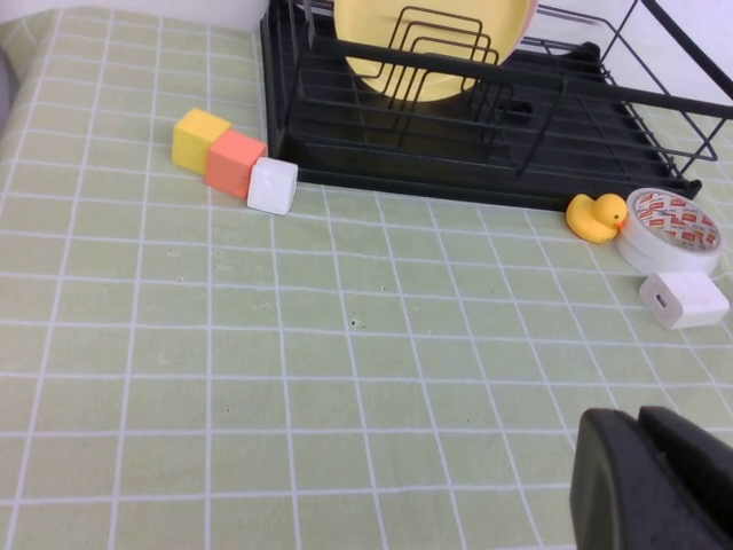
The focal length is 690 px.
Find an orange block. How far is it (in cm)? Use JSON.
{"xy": [235, 151], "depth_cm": 54.1}
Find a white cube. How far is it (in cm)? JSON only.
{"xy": [273, 182], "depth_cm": 53.6}
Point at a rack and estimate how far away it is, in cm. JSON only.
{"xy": [497, 155], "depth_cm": 65.5}
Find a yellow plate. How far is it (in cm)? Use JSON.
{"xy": [364, 22], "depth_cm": 67.8}
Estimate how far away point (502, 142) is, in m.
0.67
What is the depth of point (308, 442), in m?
0.42
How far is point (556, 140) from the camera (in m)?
0.71
